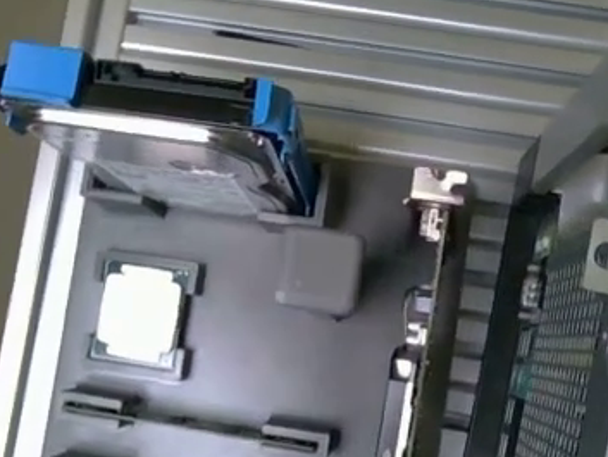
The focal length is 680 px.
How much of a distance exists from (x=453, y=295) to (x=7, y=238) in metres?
1.105

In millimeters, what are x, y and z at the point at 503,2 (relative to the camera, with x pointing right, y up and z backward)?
(114, 127, -395)

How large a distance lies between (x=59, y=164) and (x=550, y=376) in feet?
0.969

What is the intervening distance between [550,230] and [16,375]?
0.994 ft

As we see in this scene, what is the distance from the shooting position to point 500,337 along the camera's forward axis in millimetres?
350

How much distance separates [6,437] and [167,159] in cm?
21.6

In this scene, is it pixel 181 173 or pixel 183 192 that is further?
pixel 183 192

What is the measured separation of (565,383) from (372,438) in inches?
5.17

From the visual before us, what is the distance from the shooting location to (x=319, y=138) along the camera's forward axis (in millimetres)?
393

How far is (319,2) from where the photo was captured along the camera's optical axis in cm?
40.7

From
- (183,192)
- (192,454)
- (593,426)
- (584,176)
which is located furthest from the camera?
(192,454)

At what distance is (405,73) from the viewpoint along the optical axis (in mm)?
393

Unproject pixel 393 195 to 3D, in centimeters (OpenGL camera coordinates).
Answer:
(5.0, 1.8, -37.8)

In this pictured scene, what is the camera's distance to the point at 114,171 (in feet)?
1.017

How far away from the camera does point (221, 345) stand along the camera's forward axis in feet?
1.218

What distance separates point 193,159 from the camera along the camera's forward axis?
0.870 feet

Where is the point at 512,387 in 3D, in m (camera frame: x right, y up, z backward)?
(0.107, -0.081, -0.338)

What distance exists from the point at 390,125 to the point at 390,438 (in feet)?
0.598

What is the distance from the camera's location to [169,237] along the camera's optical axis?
385 mm

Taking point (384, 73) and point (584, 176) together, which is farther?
point (384, 73)

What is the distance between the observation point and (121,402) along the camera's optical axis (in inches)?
13.82

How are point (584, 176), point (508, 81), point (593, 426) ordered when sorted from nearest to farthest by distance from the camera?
1. point (593, 426)
2. point (584, 176)
3. point (508, 81)

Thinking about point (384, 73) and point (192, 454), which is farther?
point (384, 73)
